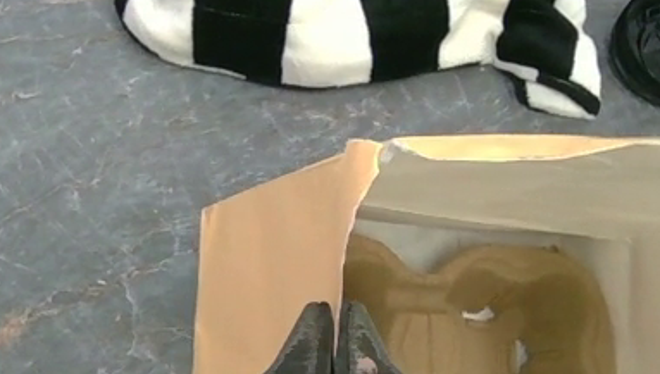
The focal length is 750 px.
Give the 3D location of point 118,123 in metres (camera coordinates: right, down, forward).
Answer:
(-0.125, -0.037, 0.445)

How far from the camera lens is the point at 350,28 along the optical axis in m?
0.463

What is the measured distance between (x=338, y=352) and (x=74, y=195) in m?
0.333

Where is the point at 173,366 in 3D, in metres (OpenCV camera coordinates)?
(-0.082, 0.094, 0.386)

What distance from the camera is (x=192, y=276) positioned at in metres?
0.411

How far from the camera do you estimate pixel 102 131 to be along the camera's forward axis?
0.441 m

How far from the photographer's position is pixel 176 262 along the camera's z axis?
413 millimetres

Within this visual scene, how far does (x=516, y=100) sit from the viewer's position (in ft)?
1.714

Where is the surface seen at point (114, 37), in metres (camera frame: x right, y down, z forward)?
(-0.134, -0.093, 0.472)

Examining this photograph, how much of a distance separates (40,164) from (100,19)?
109 mm

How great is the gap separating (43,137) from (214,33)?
11.5 cm

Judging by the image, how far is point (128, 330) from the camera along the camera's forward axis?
390mm

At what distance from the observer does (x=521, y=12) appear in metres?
0.509

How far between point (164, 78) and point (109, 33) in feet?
0.151

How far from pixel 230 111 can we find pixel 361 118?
84 mm

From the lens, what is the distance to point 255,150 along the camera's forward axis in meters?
0.458

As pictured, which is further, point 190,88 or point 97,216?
point 190,88

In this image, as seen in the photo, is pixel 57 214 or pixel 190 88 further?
pixel 190 88

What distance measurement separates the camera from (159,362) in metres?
0.385

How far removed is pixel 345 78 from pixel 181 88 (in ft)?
0.334
